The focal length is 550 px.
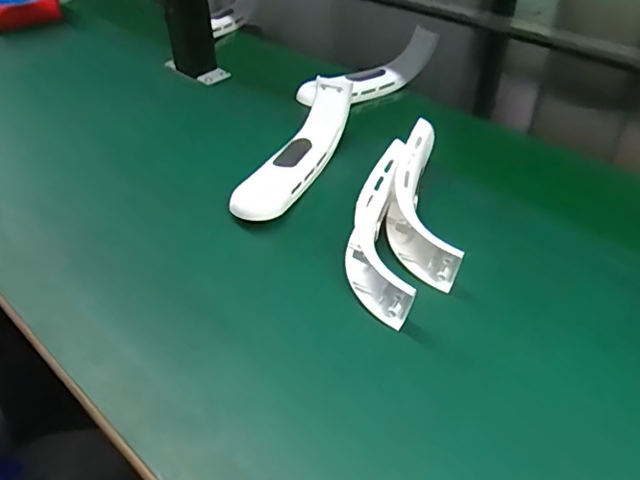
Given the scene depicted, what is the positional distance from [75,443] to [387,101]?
33.79 inches

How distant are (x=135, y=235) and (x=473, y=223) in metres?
0.42

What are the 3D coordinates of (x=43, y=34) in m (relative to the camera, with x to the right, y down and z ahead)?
(-0.483, -0.360, 0.959)

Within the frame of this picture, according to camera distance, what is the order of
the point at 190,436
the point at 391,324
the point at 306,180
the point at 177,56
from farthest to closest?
the point at 177,56, the point at 306,180, the point at 391,324, the point at 190,436

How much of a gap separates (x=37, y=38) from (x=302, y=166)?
27.23 inches

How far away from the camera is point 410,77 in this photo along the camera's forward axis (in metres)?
0.73

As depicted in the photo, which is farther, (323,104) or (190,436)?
(323,104)

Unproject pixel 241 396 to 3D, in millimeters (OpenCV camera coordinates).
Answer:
(-52, 105, 366)

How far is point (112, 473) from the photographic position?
3.444ft

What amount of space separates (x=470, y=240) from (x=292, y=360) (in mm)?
186

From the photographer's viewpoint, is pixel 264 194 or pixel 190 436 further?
pixel 264 194

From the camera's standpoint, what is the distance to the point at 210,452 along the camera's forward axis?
33.6cm

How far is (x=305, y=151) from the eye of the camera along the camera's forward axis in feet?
1.84

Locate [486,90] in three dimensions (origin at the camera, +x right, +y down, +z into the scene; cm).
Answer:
(45.6, -40.8, 149.9)

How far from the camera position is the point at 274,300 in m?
0.43

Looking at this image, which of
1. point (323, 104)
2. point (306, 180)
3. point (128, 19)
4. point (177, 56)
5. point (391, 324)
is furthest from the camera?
point (128, 19)

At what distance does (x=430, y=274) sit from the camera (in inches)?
17.16

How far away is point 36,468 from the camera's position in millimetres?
1011

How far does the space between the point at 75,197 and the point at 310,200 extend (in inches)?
11.89

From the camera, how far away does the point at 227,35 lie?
90.1 cm

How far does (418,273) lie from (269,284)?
0.400 ft

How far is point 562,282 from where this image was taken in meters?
0.45
